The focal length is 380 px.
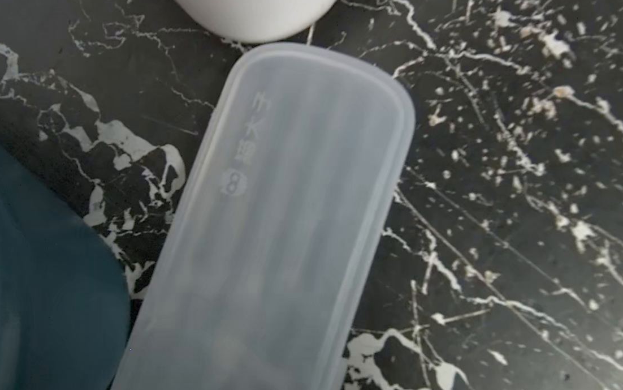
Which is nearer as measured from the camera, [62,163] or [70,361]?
[70,361]

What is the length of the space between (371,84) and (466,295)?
3.17 inches

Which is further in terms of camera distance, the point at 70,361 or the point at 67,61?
the point at 67,61

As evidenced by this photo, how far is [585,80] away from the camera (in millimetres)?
148

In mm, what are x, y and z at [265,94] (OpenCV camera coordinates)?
(-18, -36, 151)

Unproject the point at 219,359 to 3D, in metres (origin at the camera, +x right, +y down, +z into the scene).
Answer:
(-0.036, 0.060, 0.143)

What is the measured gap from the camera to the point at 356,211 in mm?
145

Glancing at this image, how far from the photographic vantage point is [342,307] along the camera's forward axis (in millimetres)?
141

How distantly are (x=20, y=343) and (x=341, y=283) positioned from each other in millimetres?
97

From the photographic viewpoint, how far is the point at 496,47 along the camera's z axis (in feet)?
0.511

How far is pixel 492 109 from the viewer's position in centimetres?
15.1

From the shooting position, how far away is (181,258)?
150 millimetres

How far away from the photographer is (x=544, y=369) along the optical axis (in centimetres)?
13.0

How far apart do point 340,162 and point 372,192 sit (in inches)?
0.64

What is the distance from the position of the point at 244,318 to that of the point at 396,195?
7.5 cm

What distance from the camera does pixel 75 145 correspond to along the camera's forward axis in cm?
17.5

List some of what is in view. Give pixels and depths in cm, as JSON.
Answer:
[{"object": "frosted case", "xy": [293, 223], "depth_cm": 14.8}]

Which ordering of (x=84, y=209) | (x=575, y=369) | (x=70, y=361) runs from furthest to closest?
1. (x=84, y=209)
2. (x=575, y=369)
3. (x=70, y=361)
